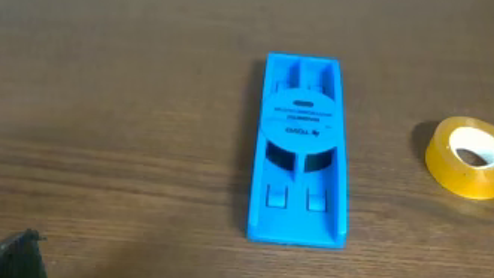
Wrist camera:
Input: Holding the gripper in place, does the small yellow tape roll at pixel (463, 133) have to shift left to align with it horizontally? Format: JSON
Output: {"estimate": true}
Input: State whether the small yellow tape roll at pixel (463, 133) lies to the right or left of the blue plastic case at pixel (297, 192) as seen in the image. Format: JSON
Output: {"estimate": "right"}
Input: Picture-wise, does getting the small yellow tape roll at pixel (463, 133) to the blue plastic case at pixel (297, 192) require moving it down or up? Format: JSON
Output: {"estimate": "down"}
